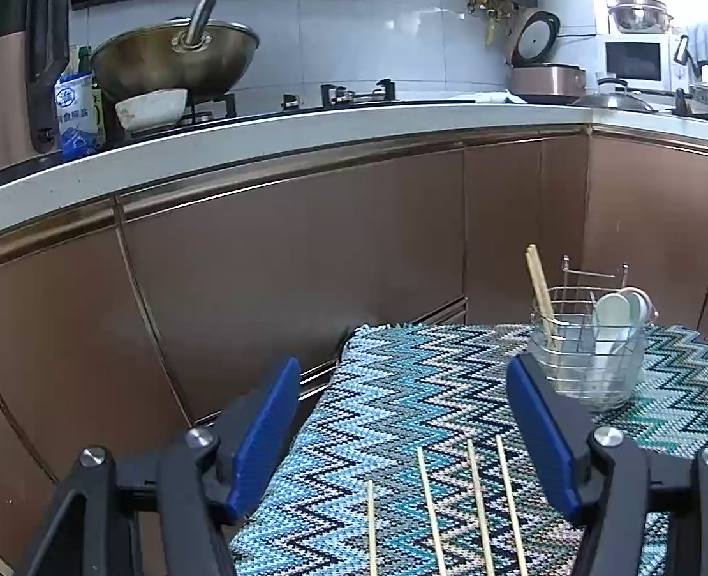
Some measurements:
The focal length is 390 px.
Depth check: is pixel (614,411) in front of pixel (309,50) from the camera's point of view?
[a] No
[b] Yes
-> [b]
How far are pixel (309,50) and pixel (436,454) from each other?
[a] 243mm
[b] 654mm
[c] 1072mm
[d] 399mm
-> [c]
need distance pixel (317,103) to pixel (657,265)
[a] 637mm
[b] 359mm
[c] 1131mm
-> [c]
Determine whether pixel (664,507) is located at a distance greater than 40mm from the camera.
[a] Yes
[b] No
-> [a]
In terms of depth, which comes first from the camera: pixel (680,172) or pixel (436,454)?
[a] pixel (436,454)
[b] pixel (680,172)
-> [a]
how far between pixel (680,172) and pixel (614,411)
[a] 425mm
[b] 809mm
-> [b]
